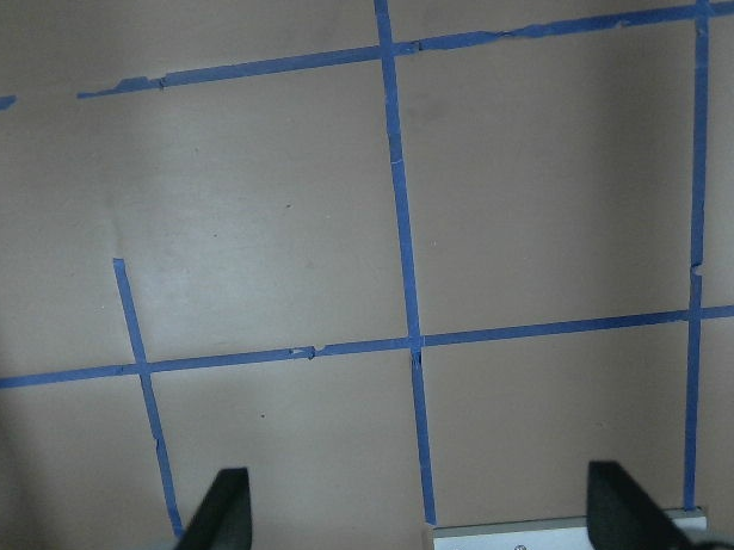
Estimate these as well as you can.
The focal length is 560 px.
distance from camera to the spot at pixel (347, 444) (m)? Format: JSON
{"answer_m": 0.513}
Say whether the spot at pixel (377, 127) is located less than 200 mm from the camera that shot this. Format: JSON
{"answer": false}
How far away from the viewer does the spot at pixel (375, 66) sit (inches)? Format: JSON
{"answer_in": 16.9}
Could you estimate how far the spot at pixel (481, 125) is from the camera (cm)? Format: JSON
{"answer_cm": 43.8}
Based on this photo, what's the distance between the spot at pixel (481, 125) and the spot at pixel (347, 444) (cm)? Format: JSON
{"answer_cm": 30.4}
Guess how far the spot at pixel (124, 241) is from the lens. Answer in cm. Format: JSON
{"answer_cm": 47.4}
